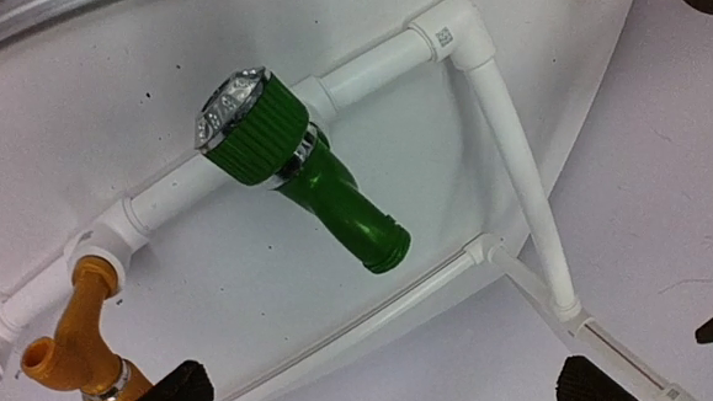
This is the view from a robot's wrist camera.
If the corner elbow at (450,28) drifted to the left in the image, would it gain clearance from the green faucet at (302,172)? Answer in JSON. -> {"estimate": "no"}
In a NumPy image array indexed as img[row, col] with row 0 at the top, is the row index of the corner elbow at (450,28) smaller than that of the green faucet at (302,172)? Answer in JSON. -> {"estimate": "yes"}
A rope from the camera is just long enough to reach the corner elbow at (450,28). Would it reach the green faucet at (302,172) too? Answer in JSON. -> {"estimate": "yes"}
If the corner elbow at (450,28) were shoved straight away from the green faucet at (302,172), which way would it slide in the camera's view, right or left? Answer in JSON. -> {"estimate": "right"}
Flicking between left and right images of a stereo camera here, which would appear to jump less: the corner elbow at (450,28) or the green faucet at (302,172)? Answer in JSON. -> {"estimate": "the corner elbow"}
